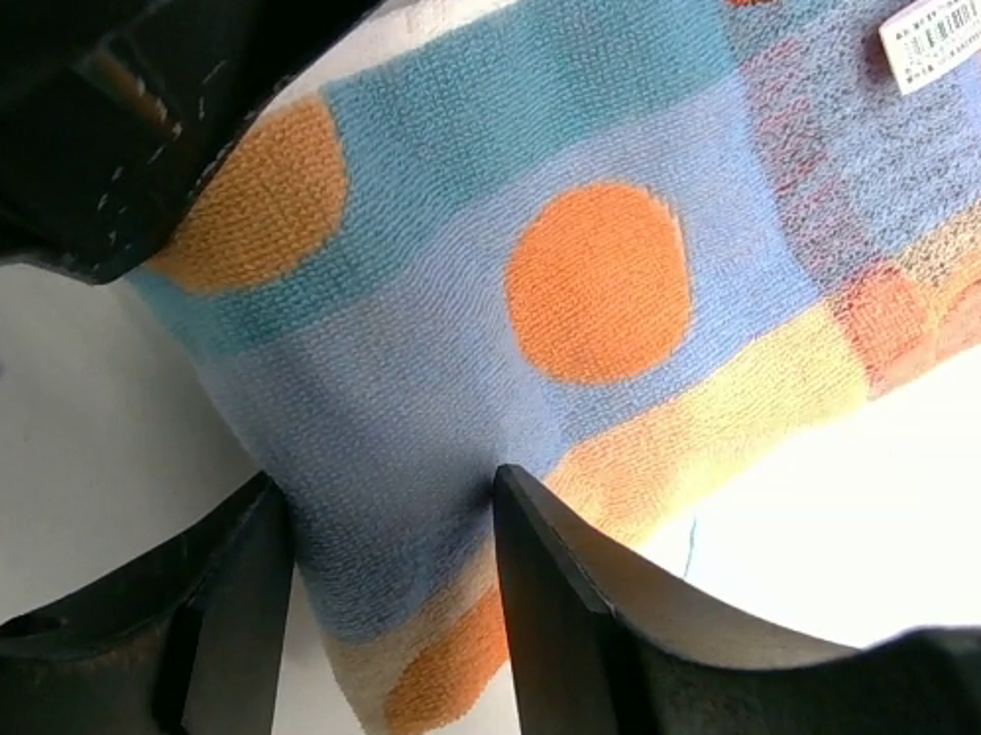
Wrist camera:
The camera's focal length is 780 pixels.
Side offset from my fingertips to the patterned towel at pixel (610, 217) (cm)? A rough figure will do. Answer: Looks like 4 cm right.
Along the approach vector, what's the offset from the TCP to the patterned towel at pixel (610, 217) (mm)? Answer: Close to 47 mm.
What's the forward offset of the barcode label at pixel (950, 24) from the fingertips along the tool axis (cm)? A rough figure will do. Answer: Roughly 9 cm ahead of the tips.
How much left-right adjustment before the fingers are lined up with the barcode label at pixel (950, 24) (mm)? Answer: It's 124 mm right.
